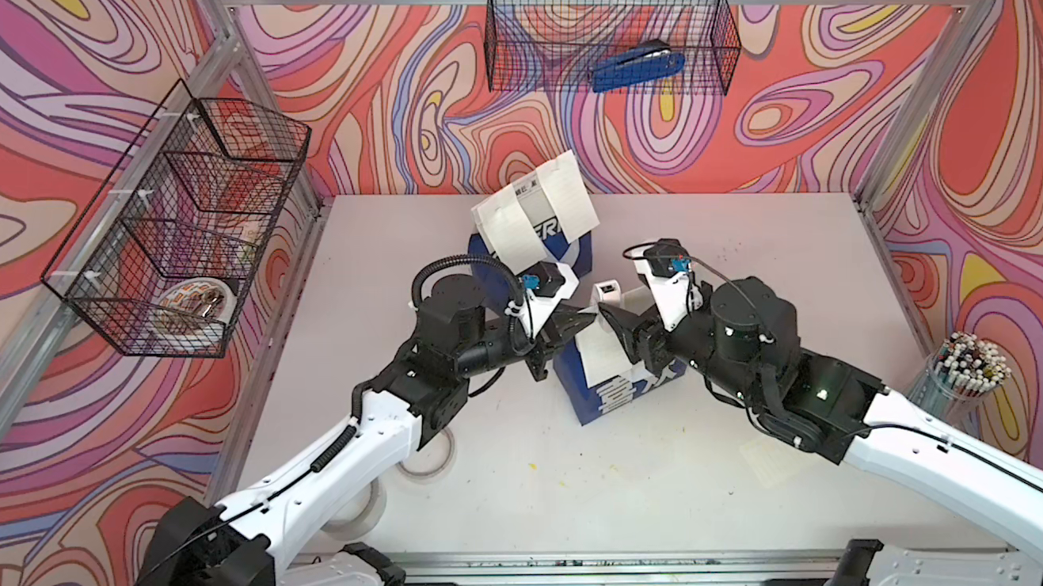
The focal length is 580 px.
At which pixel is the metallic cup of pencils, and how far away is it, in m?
(968, 365), 0.774 m
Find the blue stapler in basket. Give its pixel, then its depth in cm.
(641, 69), 92.4 cm
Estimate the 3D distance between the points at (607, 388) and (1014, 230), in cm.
64.0
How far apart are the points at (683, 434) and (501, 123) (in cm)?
65.2
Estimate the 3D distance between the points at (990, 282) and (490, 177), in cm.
89.9
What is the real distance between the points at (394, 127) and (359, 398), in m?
0.70
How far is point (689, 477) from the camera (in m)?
0.87
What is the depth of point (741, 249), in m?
1.15
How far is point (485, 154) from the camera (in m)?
1.18
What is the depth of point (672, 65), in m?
0.89
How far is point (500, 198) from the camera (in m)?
0.88
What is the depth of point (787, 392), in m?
0.53
